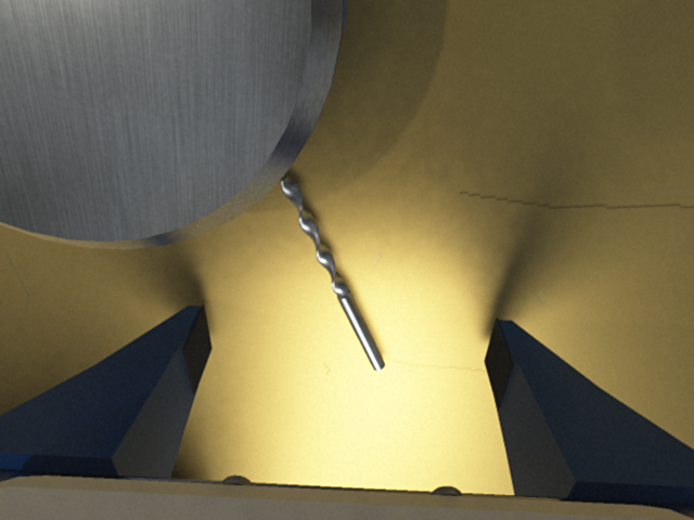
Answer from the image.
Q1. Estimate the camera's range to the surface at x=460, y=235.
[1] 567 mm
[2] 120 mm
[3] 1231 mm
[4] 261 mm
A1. 2

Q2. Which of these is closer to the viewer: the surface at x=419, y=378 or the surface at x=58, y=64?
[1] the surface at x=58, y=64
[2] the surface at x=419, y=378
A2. 1

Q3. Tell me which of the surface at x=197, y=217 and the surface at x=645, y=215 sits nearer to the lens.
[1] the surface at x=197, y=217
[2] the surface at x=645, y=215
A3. 1

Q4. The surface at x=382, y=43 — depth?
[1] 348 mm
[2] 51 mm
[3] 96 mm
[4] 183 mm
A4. 3

